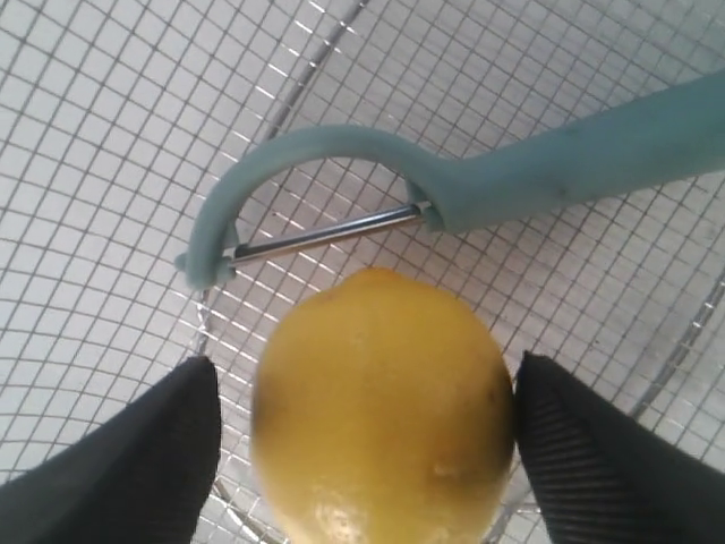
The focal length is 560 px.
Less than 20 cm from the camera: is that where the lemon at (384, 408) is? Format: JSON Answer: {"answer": true}
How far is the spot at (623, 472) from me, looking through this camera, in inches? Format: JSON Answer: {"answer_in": 3.0}
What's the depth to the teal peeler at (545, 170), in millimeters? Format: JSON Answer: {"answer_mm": 131}
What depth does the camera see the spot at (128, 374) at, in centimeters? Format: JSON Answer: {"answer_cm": 15.8}
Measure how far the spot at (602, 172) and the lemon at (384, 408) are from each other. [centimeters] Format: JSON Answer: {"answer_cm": 7.4}
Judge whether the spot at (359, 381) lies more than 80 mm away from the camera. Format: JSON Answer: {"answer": true}
